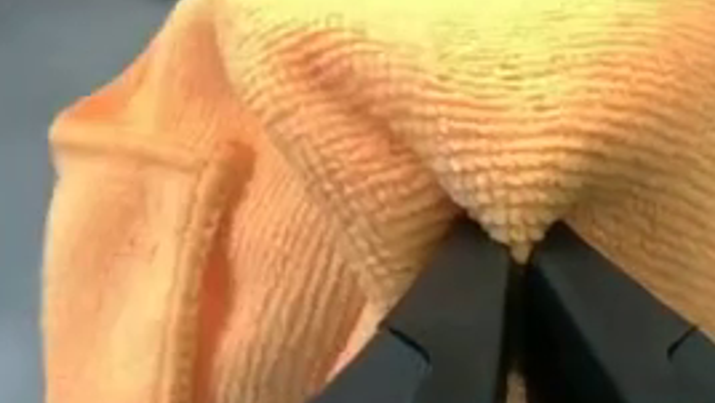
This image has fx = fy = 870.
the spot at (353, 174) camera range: 11 cm
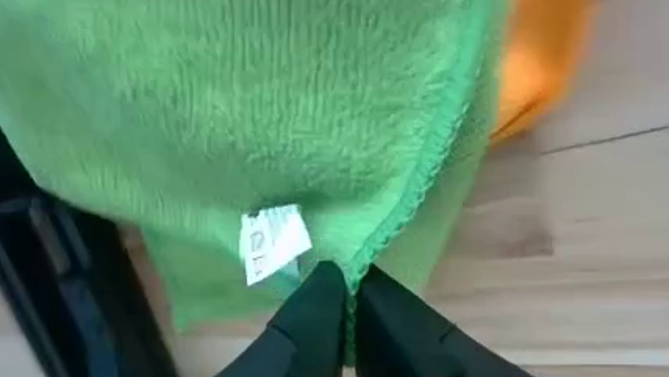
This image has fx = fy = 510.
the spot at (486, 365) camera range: 6 cm
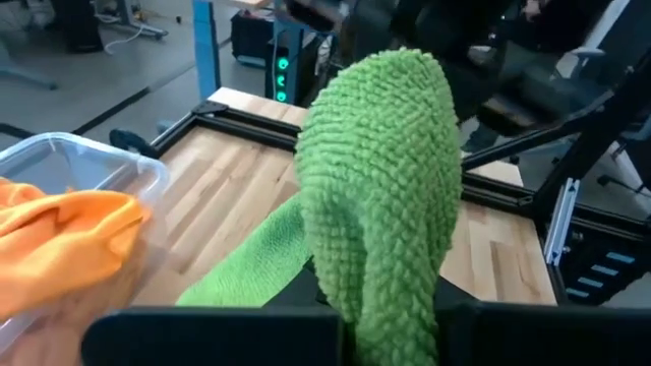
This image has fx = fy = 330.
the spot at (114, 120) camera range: 214 cm
